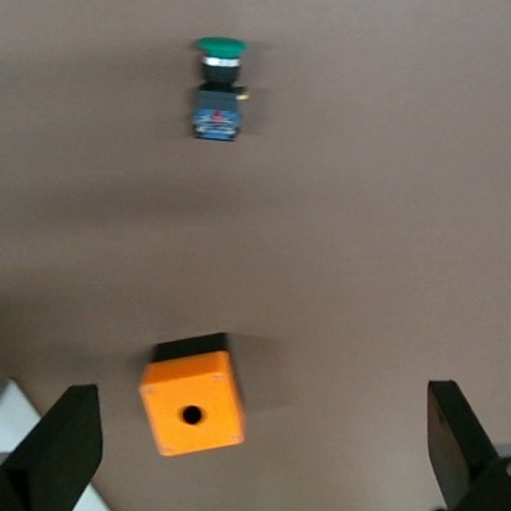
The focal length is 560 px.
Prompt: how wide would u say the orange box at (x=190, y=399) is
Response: Around 0.08 meters across.

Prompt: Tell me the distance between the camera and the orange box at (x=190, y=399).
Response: I'd say 0.48 meters.

